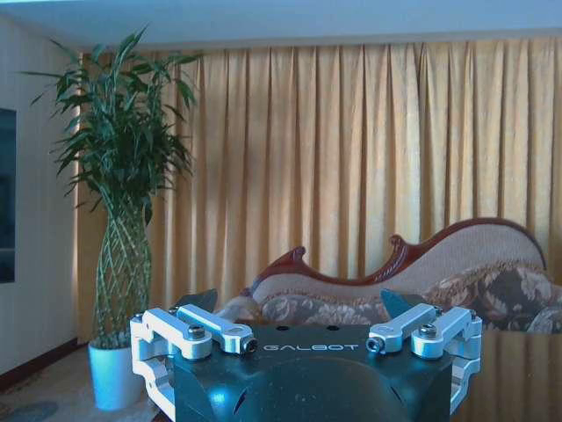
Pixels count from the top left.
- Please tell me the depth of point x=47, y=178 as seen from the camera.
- 243.6 cm
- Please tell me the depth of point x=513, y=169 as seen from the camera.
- 245.1 cm
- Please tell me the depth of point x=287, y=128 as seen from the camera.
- 259.9 cm
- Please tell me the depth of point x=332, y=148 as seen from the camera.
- 255.7 cm
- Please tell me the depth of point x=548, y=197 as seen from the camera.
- 242.1 cm
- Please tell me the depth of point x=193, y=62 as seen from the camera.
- 263.3 cm
